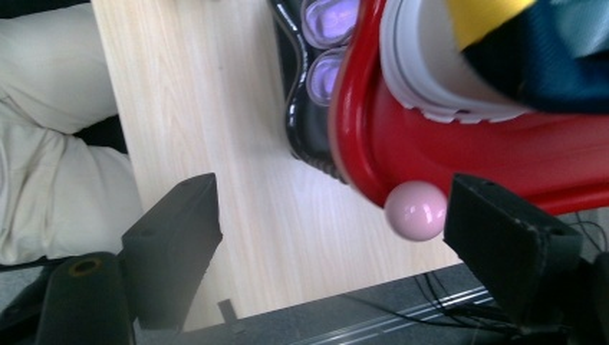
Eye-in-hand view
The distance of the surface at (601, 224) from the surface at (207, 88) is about 1.44 meters.
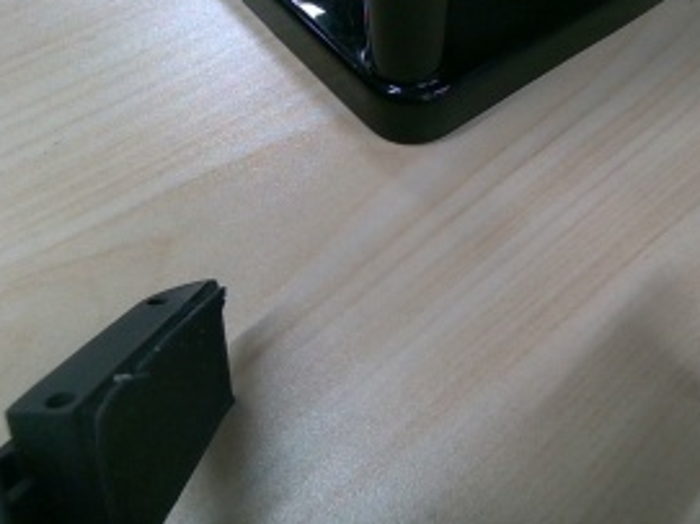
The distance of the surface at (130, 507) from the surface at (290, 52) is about 0.11 meters.
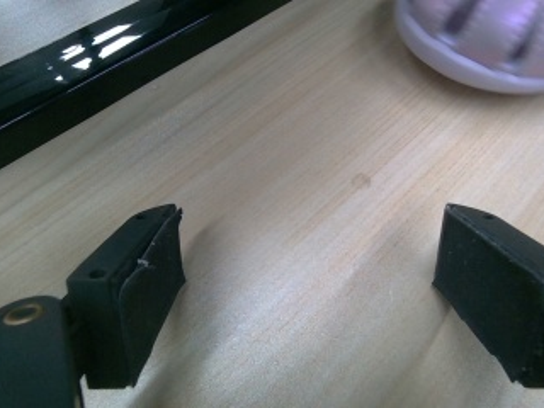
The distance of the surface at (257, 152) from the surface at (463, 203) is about 0.07 meters.
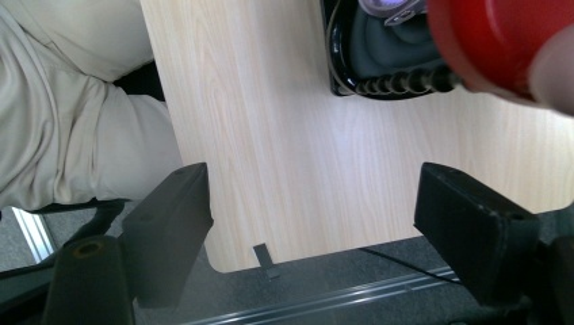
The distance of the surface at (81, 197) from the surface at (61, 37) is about 0.27 meters.
